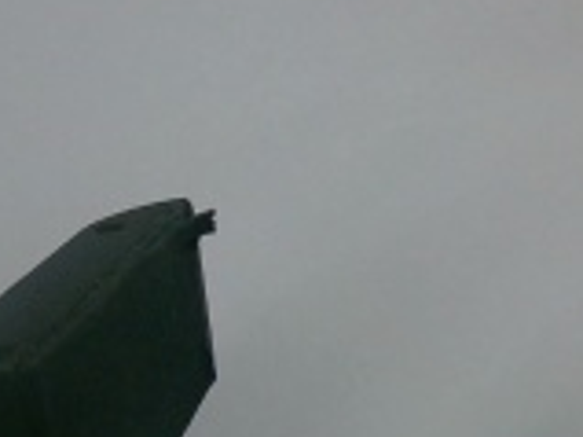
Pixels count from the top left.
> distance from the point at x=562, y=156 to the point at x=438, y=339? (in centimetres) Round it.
Around 8 centimetres, point to point.
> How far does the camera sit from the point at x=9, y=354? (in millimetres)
The camera is 73 millimetres from the point at x=9, y=354.
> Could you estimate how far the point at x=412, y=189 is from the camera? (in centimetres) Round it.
The point at x=412, y=189 sits about 23 centimetres away.
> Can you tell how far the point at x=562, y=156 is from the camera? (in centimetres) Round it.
23 centimetres or so.
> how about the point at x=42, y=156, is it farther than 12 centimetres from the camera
Yes.
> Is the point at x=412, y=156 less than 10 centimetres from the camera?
No.
